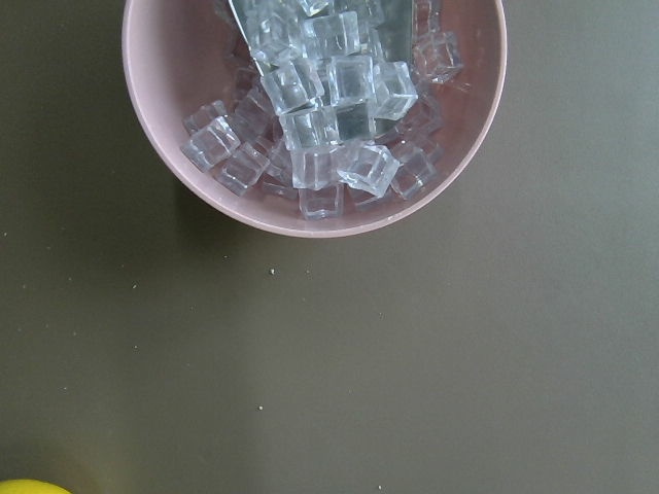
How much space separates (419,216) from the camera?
0.349m

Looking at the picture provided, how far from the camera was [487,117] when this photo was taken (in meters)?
0.252

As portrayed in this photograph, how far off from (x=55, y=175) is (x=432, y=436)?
0.333 meters

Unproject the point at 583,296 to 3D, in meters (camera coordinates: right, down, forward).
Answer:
(0.189, 0.039, 0.356)

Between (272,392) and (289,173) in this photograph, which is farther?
(272,392)

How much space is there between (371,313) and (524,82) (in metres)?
0.204

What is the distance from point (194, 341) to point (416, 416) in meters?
0.172

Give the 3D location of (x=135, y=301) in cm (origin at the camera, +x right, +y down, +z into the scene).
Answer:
(-14.0, 4.0, 34.2)

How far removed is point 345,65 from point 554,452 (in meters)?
0.317

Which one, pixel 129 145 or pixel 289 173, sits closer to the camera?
pixel 289 173

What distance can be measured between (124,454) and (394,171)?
0.918ft

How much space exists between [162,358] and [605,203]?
346 mm

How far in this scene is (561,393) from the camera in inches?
14.05

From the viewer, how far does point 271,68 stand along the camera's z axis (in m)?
0.255

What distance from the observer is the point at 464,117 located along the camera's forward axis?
0.278 metres

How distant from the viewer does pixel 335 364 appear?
0.349 meters

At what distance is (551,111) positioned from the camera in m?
0.352

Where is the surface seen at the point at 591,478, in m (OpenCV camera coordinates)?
(0.198, 0.177, 0.360)

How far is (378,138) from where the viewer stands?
0.280 meters

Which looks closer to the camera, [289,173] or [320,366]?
[289,173]

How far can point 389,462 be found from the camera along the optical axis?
0.353 metres
